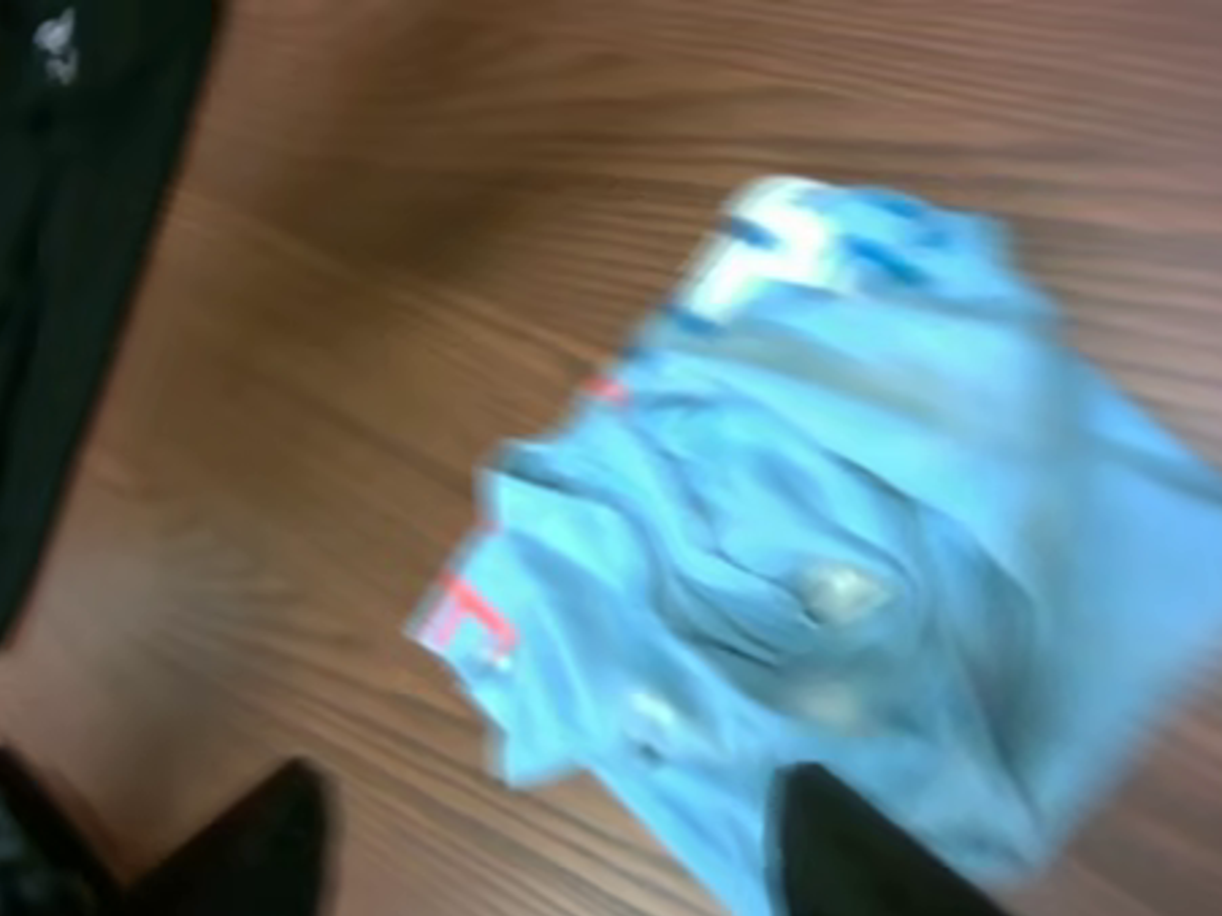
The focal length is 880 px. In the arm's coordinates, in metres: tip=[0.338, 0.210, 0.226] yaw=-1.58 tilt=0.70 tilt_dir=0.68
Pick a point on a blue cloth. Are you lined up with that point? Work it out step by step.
Blue cloth: at (857, 554)
Spot straight below the gripper: (853, 653)
Gap right in the image ≈ 0.003 m
Gap up in the image ≈ 0.029 m
Image right, in the arm's axes = (cos(yaw), sin(yaw)) = (cos(-1.58), sin(-1.58)) = (-0.009, -1.000)
Image up, in the arm's axes = (-sin(yaw), cos(yaw)) = (1.000, -0.009)
Move = gap right * image right + gap up * image up = 0.003 * (-0.009, -1.000) + 0.029 * (1.000, -0.009) = (0.029, -0.003) m
Goal = tip + move = (0.338, 0.210) + (0.029, -0.003) = (0.367, 0.207) m
Length of the move = sqrt(0.029^2 + (-0.003)^2) = 0.029 m
Lined up (within 0.02 m)? 0.029 >= 0.02, so no
